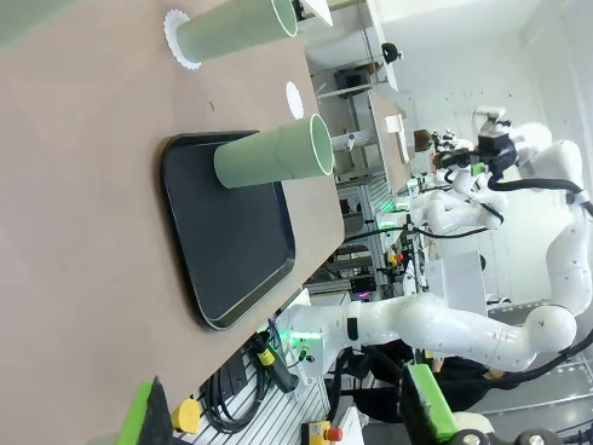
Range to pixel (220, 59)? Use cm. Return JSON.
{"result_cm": 69.6}
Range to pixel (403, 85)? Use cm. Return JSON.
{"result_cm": 519.1}
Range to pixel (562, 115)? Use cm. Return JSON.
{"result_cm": 410.2}
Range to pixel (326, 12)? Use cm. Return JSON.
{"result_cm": 158.0}
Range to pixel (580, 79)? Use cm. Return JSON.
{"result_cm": 347.4}
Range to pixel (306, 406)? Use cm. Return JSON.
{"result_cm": 114.3}
